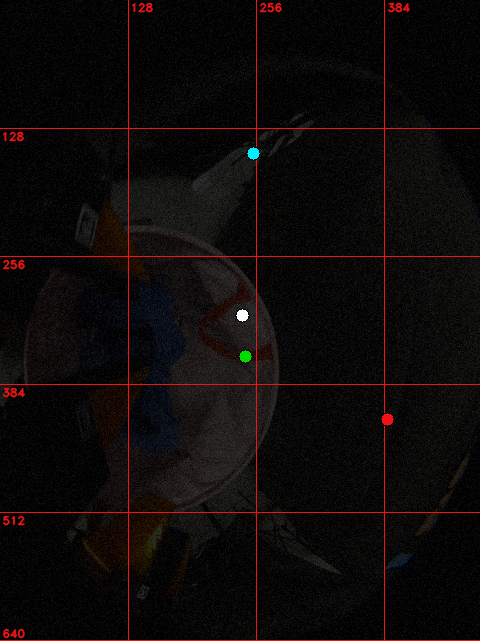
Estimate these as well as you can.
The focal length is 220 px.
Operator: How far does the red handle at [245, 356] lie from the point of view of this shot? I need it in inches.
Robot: 10.9
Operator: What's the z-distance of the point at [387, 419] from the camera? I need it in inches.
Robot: 10.5
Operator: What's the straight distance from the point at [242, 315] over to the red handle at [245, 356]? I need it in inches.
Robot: 2.2
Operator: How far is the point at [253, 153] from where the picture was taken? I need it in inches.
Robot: 27.8
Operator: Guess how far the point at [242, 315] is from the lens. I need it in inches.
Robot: 10.4
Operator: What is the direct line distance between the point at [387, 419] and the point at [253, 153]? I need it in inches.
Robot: 40.1
